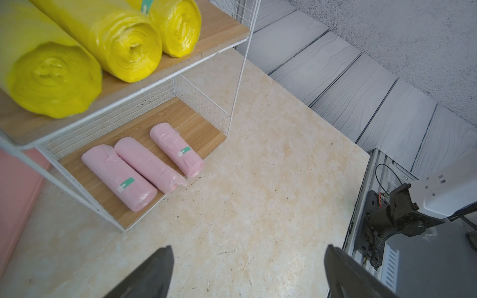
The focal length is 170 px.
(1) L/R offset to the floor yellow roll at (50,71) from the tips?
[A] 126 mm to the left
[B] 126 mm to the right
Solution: A
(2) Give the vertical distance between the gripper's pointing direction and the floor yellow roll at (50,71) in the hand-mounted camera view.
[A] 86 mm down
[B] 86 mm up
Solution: B
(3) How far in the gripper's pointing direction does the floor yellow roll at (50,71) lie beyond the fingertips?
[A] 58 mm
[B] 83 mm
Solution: A
